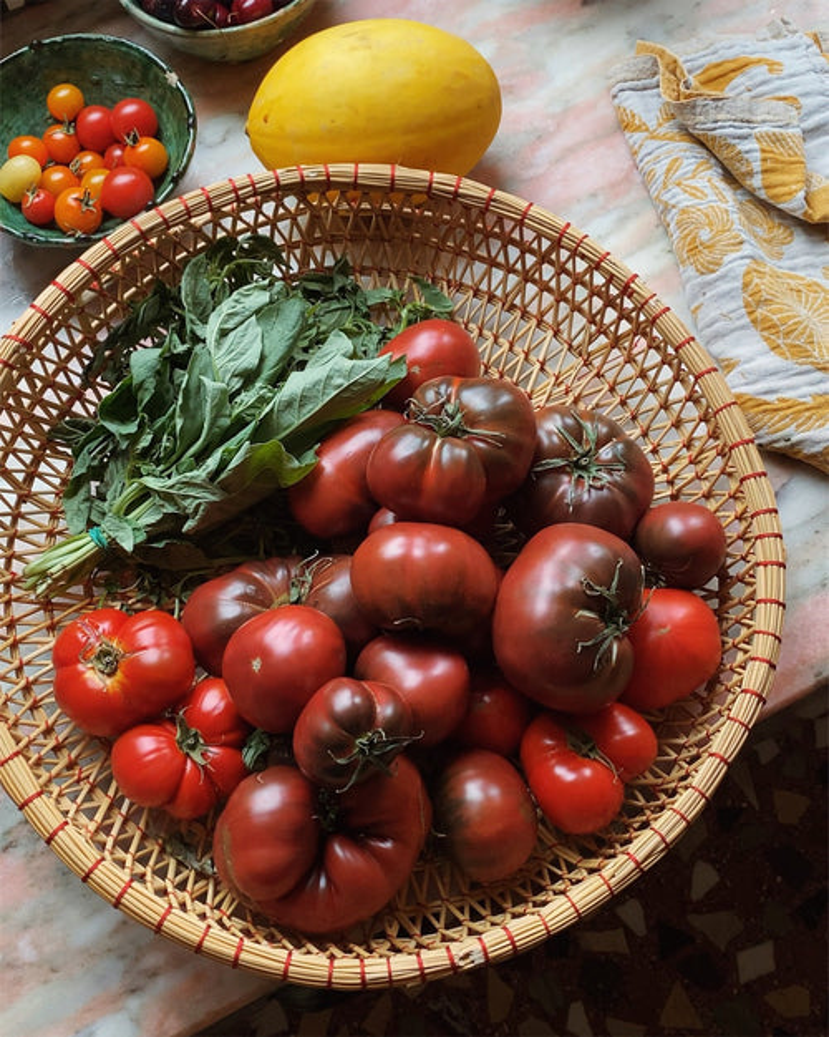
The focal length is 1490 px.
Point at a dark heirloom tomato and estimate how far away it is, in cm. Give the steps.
Location: (322, 845)
Endpoints: (216, 863), (428, 827)
Size in the image = √((428 − 216)² + (863 − 827)²) = 215 px
Actual size ≈ 11.5 cm
Distance from the camera = focal length × actual size ÷ size in the image = 1490 × 11.5 ÷ 215 = 79.7 cm
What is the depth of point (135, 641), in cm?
85.5
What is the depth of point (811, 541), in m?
0.997
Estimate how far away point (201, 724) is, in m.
0.856
